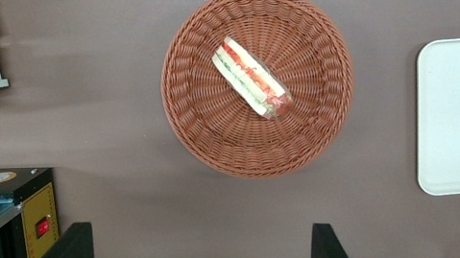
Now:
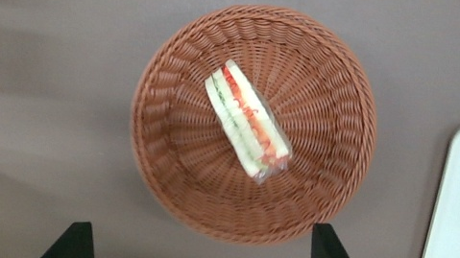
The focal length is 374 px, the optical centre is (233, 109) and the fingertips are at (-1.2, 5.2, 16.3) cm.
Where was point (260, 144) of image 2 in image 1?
[263, 91]
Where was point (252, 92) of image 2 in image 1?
[249, 56]
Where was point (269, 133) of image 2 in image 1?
[268, 81]
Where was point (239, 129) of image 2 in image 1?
[245, 85]
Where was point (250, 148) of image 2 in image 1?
[256, 95]
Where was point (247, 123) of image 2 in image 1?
[250, 79]
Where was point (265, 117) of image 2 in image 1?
[262, 71]
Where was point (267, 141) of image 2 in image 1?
[267, 87]
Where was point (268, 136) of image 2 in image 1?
[267, 83]
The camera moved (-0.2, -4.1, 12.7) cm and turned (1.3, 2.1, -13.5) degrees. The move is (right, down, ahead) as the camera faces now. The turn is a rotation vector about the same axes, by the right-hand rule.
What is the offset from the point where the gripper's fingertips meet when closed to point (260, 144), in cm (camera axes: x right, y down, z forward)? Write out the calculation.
Same point in image 1: (263, 91)
Lens distortion: small
With the camera's turn undone = (263, 91) rotated by (-1.3, -2.1, 13.5) degrees = (252, 105)
Shift in y = 105 − 144 = -39 px
Pixels from centre = 105 − 109 = -4 px
Depth = (focal length × move down − pixels from centre × move ahead) / shift = (374 × (-4.1) − (-4) × 12.7) / (-39) = (-1533.4 − (-50.8)) / (-39) = -1482.6 / (-39) = 38.0 cm
Right of the camera = (x − centre x) × depth / focal length = (260 − 233) × 38.0 / 374 = 2.7 cm
Down from the camera = (y − centre y) × depth / focal length = (144 − 109) × 38.0 / 374 = 3.6 cm
Offset = (right, down, depth) − fingertips = (2.7, 3.6, 38.0) − (-1.2, 5.2, 16.3) = (3.9, -1.6, 21.7) cm
Would closing now pinch that exact spot? no
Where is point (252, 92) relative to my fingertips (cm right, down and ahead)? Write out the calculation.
Same point in image 1: (249, 56)
Lens distortion: small
With the camera's turn undone = (249, 56) rotated by (-1.3, -2.1, 13.5) degrees = (246, 68)
Shift in y = 68 − 92 = -24 px
Pixels from centre = 68 − 109 = -41 px
Depth = (focal length × move down − pixels from centre × move ahead) / shift = (374 × (-4.1) − (-41) × 12.7) / (-24) = (-1533.4 − (-520.7)) / (-24) = -1012.7 / (-24) = 42.2 cm
Right of the camera = (x − centre x) × depth / focal length = (252 − 233) × 42.2 / 374 = 2.1 cm
Down from the camera = (y − centre y) × depth / focal length = (92 − 109) × 42.2 / 374 = -1.9 cm
Offset = (right, down, depth) − fingertips = (2.1, -1.9, 42.2) − (-1.2, 5.2, 16.3) = (3.3, -7.1, 25.9) cm
Would closing now pinch that exact spot? no
